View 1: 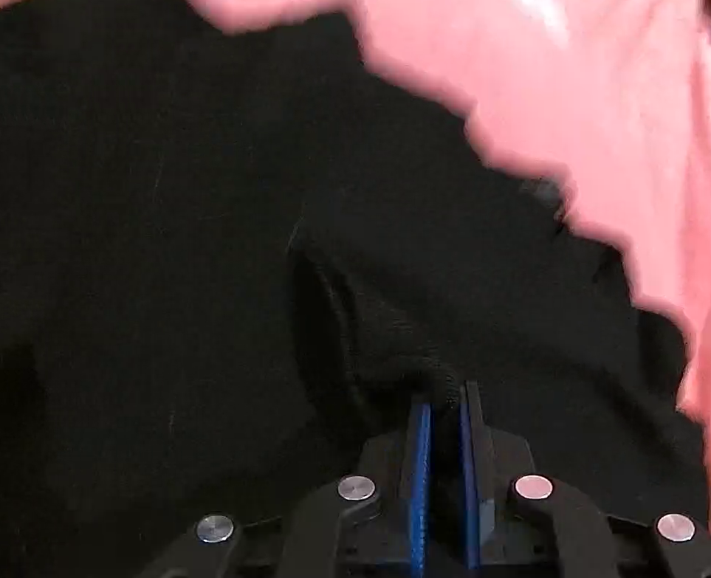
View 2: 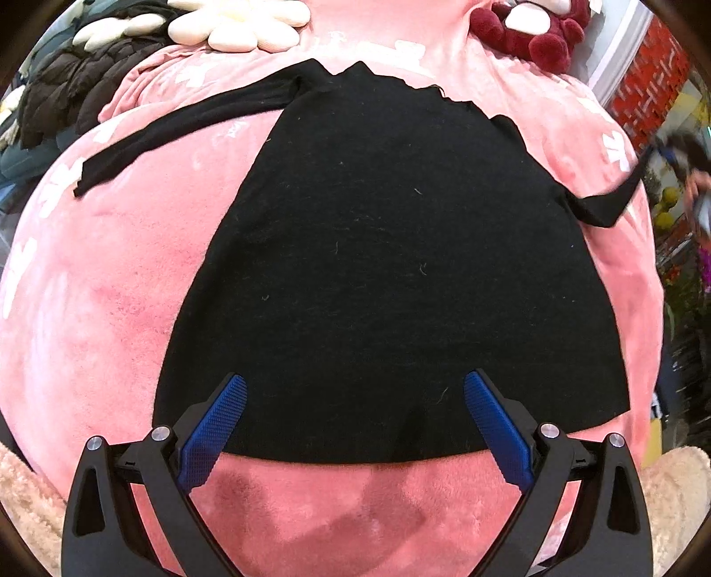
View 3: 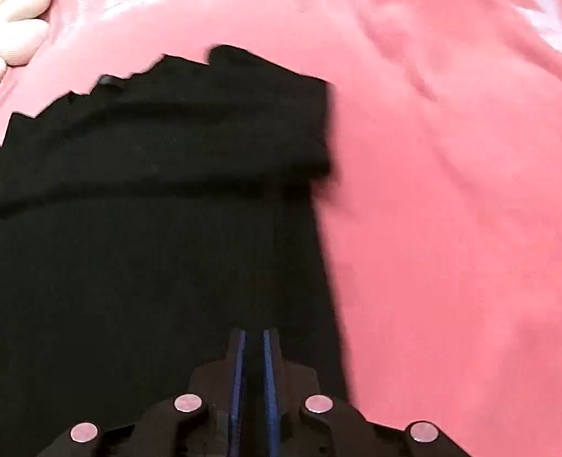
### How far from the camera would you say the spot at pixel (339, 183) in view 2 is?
around 191 mm

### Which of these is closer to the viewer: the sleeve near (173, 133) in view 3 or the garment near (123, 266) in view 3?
the garment

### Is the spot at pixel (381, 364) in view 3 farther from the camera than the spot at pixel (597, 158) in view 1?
no

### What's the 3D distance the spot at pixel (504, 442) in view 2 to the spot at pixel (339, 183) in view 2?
around 188 mm

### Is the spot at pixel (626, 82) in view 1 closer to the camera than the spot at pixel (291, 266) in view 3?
no

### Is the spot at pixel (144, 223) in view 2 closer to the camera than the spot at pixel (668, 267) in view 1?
yes

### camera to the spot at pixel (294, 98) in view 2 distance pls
around 240 mm

